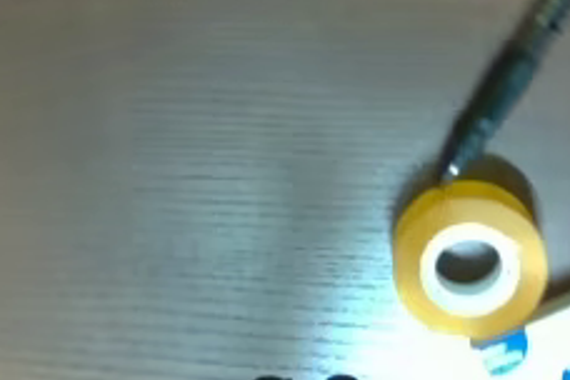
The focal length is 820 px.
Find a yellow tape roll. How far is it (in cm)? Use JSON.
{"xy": [461, 213], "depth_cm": 28.6}
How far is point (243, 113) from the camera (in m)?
0.302
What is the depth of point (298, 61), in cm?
29.4
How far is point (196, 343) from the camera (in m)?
0.330
